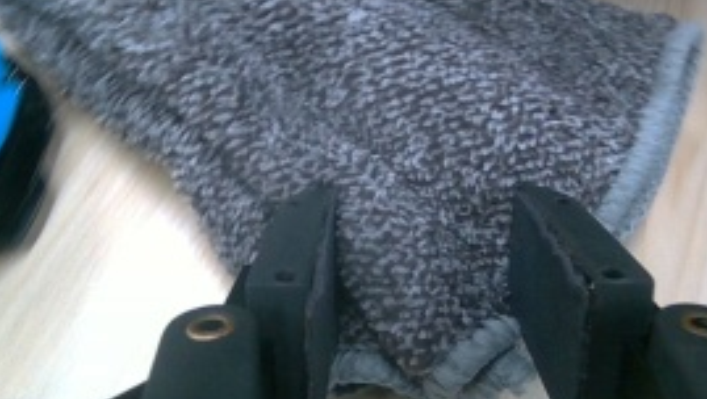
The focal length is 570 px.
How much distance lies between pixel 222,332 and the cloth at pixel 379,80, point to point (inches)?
2.2 in

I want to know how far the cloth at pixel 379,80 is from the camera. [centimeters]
10.1 cm

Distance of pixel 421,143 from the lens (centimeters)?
9.8 cm

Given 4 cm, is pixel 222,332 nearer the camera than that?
no

